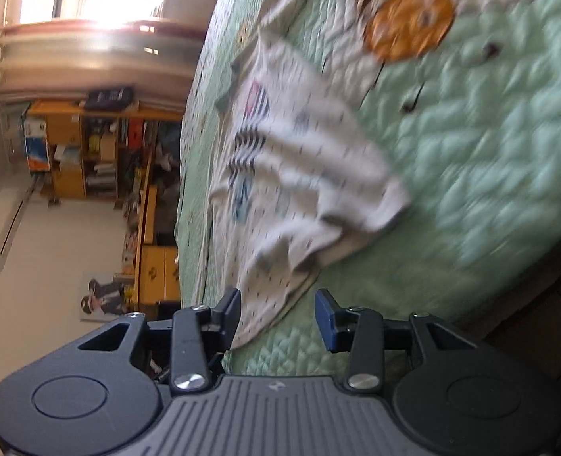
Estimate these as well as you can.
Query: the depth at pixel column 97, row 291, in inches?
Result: The camera is 77.5 inches from pixel column 97, row 291.
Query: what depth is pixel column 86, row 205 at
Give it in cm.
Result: Around 247.8 centimeters.
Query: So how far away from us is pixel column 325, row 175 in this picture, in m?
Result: Approximately 0.156 meters.
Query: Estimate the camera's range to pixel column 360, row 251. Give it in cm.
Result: 12.9 centimeters, roughly.
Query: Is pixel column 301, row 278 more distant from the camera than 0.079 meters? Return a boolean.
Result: True
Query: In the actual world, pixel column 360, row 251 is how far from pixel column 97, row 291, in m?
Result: Approximately 2.402 meters.
